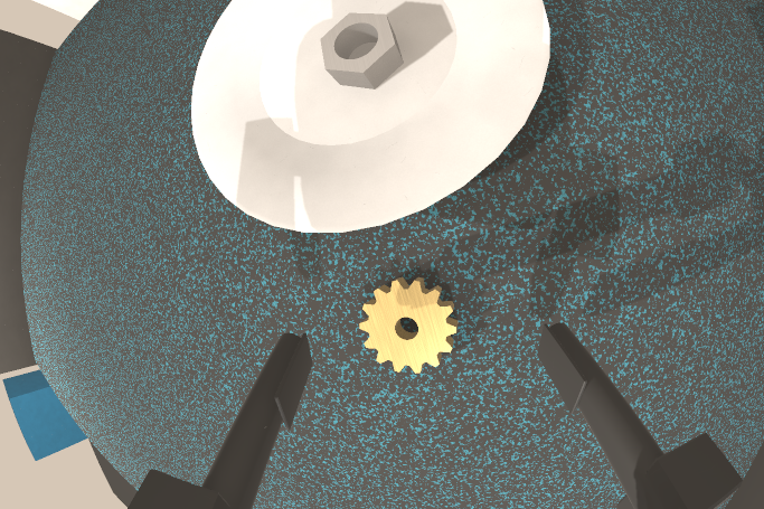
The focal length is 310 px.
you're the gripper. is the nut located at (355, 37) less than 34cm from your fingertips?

yep

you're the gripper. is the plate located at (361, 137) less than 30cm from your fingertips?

yep

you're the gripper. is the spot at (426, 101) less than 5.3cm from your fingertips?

nope

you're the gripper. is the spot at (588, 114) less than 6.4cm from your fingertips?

nope

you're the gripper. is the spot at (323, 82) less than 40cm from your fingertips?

yep

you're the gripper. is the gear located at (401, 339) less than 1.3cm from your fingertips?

nope

